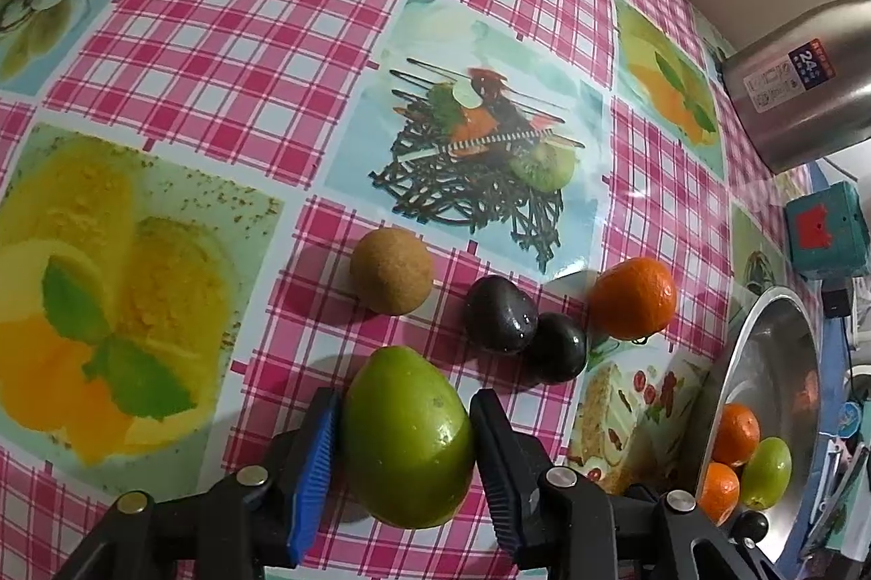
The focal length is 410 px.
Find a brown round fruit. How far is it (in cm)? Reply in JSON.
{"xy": [391, 271], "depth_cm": 11.7}
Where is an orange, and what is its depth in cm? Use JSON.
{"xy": [634, 298], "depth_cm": 13.5}
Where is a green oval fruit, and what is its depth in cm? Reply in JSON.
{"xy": [407, 434], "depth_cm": 9.8}
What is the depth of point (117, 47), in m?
0.118
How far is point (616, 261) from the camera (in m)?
0.173
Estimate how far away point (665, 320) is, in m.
0.137
